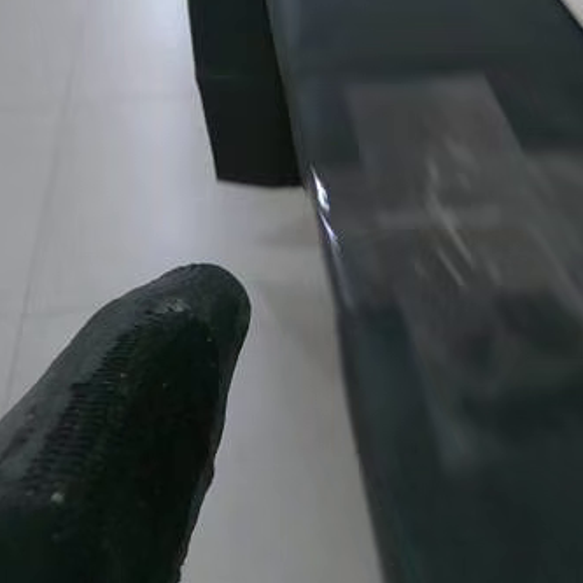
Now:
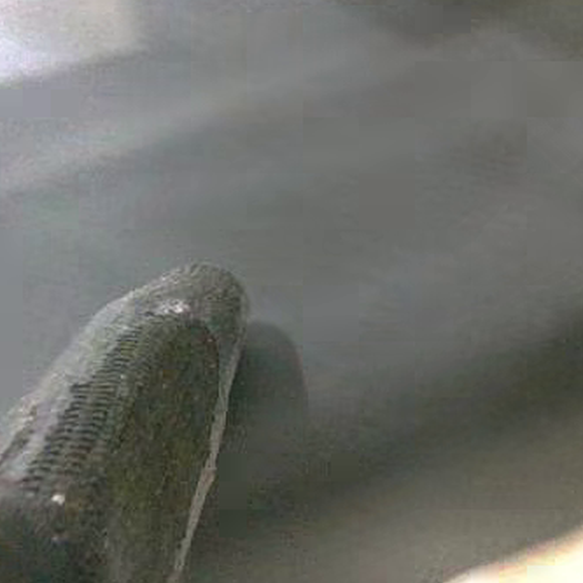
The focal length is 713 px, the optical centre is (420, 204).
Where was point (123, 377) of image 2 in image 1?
on the gripper
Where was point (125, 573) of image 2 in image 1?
on the gripper
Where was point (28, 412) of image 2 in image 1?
on the gripper
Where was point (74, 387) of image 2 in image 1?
on the gripper
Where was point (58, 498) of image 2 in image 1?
on the gripper
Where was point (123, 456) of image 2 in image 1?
on the gripper
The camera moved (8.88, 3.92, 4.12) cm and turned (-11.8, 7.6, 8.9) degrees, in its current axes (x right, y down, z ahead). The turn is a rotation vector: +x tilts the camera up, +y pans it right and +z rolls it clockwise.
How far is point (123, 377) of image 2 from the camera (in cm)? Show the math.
Match in image 1: it moves with the camera, so can't triangulate
Depth by eye: about 6.8 cm
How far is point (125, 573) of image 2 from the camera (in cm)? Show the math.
Match in image 1: it moves with the camera, so can't triangulate
Depth by eye: about 6.3 cm
